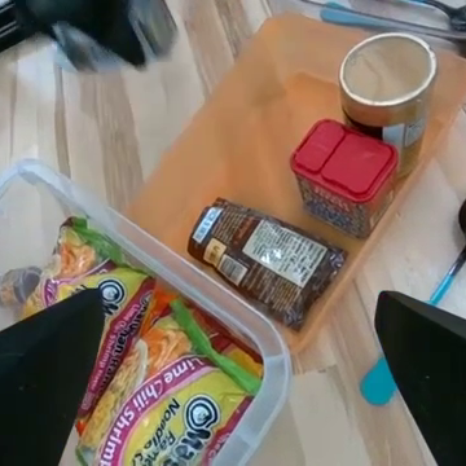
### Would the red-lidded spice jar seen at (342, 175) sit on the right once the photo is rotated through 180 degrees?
no

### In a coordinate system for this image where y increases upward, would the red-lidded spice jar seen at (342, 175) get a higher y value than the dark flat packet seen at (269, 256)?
yes

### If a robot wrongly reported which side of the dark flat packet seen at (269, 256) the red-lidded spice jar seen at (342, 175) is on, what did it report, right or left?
left

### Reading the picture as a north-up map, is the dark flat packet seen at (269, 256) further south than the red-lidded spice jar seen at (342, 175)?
yes

